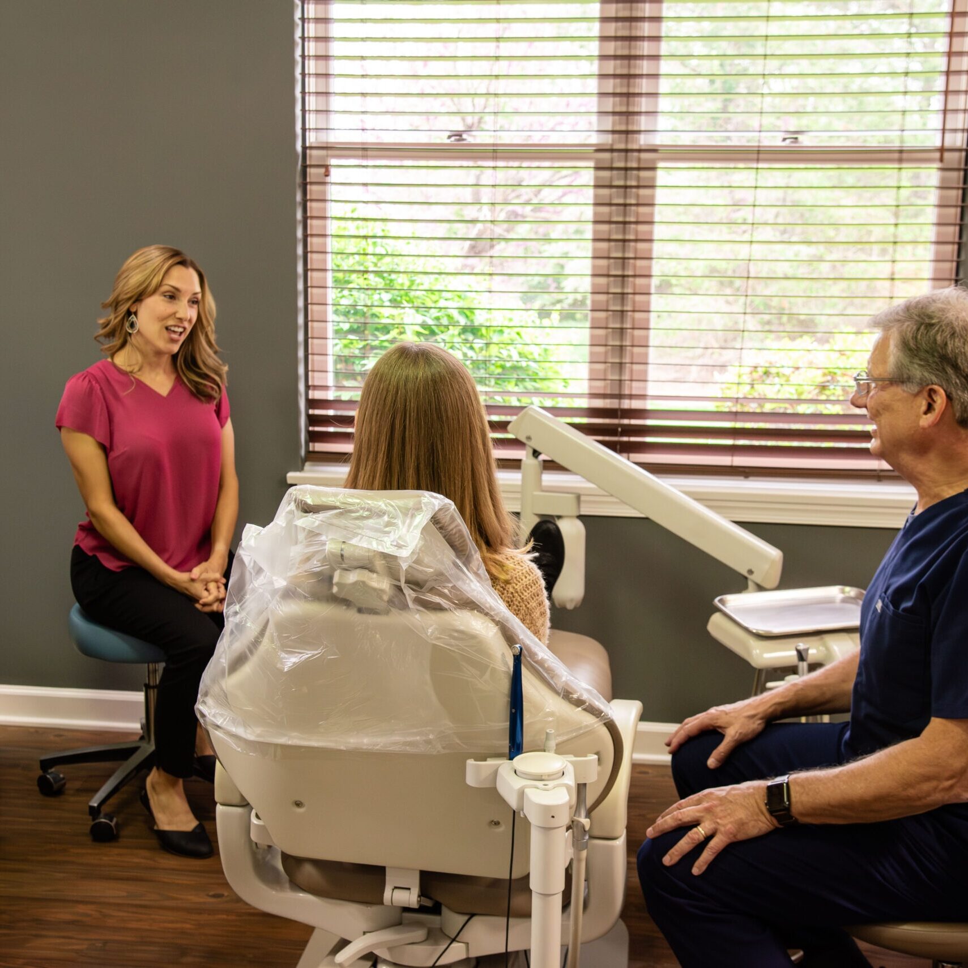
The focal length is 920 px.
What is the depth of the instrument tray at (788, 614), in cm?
195.8
